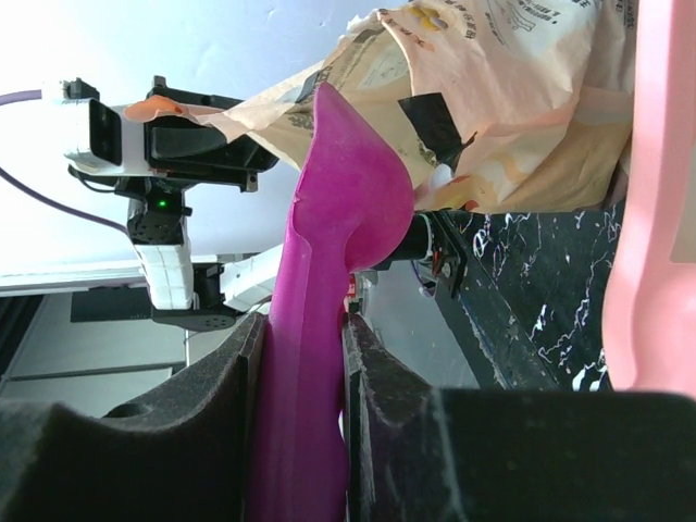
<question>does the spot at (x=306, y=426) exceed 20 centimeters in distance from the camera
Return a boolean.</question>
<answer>False</answer>
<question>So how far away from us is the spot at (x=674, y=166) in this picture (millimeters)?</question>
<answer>149</answer>
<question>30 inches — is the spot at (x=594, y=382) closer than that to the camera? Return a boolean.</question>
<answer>True</answer>
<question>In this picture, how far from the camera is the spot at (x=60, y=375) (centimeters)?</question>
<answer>321.1</answer>
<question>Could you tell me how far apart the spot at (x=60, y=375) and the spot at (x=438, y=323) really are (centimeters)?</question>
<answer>340.8</answer>
